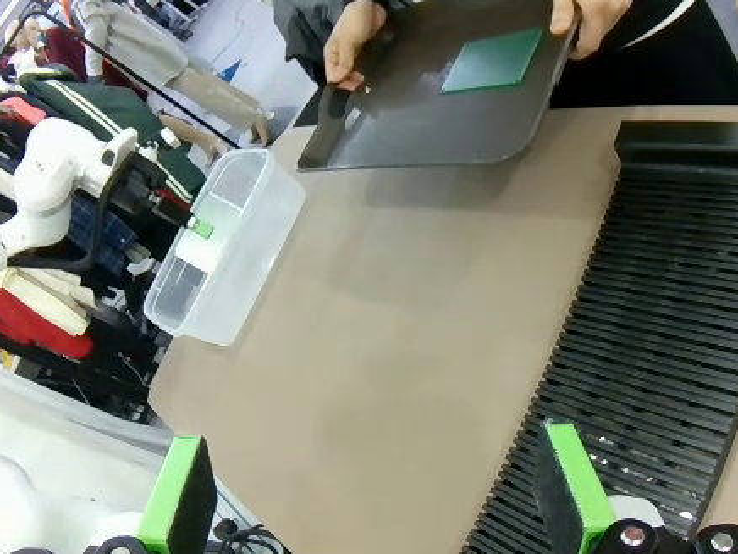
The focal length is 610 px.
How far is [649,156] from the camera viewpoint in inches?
20.47

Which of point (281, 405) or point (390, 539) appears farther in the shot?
point (281, 405)

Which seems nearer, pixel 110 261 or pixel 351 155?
pixel 351 155

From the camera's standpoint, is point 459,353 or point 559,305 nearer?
point 559,305

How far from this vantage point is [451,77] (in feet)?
2.243

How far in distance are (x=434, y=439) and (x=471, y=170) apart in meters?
0.337

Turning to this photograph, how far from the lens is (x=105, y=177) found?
34.97 inches

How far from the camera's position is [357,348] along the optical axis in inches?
29.30

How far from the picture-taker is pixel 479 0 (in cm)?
70.0

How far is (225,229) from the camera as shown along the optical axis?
1.066 metres

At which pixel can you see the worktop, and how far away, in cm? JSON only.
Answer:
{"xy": [381, 292], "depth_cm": 76.1}

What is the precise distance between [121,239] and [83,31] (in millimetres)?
1660

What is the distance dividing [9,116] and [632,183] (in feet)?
6.264

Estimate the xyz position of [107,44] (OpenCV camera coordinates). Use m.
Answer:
(-1.439, -1.274, 2.987)

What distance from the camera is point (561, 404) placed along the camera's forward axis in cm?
49.3

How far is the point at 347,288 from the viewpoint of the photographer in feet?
2.667

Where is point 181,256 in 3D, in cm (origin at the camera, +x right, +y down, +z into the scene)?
(-32.4, -3.5, 102.5)

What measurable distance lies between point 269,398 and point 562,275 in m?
0.446
